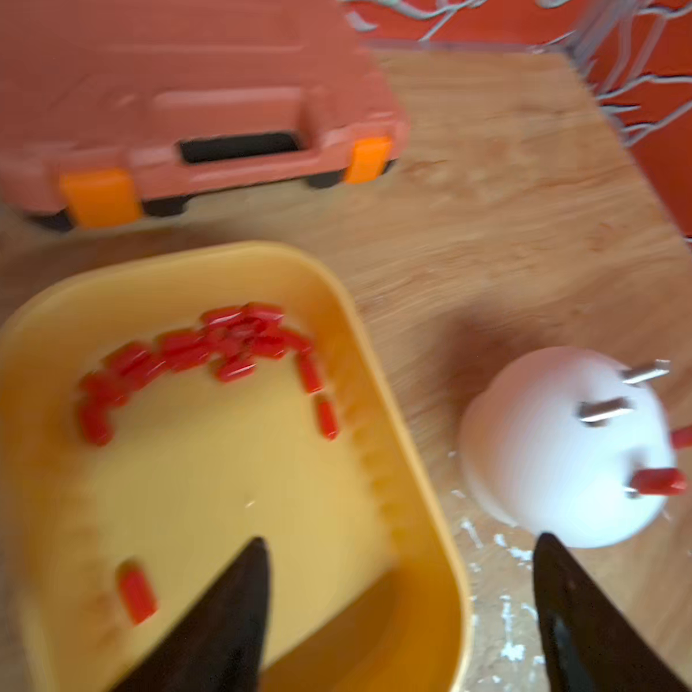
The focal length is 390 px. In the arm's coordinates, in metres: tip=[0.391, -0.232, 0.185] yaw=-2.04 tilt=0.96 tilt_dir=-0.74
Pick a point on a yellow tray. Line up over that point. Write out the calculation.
Yellow tray: pixel (217, 467)
Spot straight below the gripper: (300, 541)
Error right in the picture ≈ -0.054 m
Error up in the picture ≈ 0.038 m
Picture right, in the arm's axes = (cos(yaw), sin(yaw)) = (cos(-2.04), sin(-2.04)) = (-0.452, -0.892)
Picture up, in the arm's axes = (-sin(yaw), cos(yaw)) = (0.892, -0.452)
Move = error right × picture right + error up × picture up = -0.054 × (-0.452, -0.892) + 0.038 × (0.892, -0.452) = (0.058, 0.031) m
Goal = tip + move = (0.391, -0.232) + (0.058, 0.031) = (0.449, -0.201) m
Length of the move = √(0.058² + 0.031²) = 0.066 m
Already lined up (within 0.02 m)? 0.066 ≥ 0.02, so no
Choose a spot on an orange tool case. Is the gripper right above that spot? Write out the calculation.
Orange tool case: pixel (140, 104)
Spot straight below the gripper: (300, 541)
Error right in the picture ≈ -0.129 m
Error up in the picture ≈ 0.226 m
Picture right, in the arm's axes = (cos(yaw), sin(yaw)) = (cos(-2.04), sin(-2.04)) = (-0.452, -0.892)
Picture up, in the arm's axes = (-sin(yaw), cos(yaw)) = (0.892, -0.452)
Move = error right × picture right + error up × picture up = -0.129 × (-0.452, -0.892) + 0.226 × (0.892, -0.452) = (0.260, 0.013) m
Goal = tip + move = (0.391, -0.232) + (0.260, 0.013) = (0.651, -0.219) m
Length of the move = √(0.260² + 0.013²) = 0.260 m
Lined up (within 0.02 m)? 0.260 ≥ 0.02, so no
